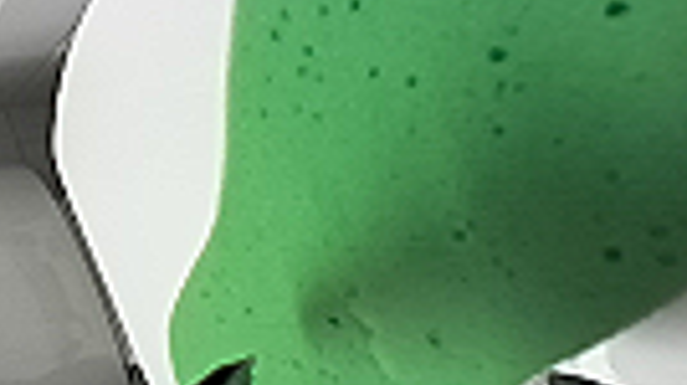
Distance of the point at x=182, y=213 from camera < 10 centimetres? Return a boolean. False
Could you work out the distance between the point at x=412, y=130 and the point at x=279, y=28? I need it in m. 0.043 metres.
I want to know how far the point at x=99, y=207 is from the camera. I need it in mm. 372 millimetres.
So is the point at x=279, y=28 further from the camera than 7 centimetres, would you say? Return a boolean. True
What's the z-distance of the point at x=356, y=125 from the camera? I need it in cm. 10.4 centimetres.
